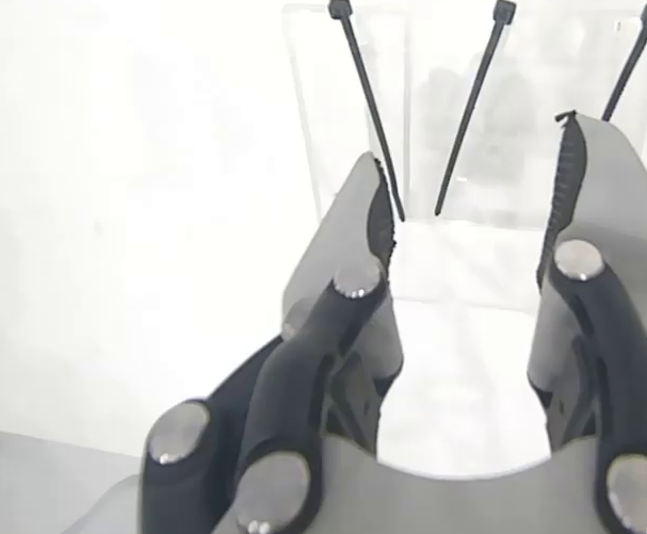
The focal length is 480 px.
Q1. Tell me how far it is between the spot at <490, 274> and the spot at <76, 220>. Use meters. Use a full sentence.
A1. distance from the spot at <490, 274> to the spot at <76, 220> is roughly 0.192 m

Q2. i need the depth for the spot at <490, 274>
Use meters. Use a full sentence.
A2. Looking through the camera, the spot at <490, 274> is about 0.194 m away.

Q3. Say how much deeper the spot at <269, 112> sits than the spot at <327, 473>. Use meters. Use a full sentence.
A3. From the camera, the spot at <269, 112> is more distant than the spot at <327, 473> by 0.121 m.

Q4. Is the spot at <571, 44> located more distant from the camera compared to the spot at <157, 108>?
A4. no

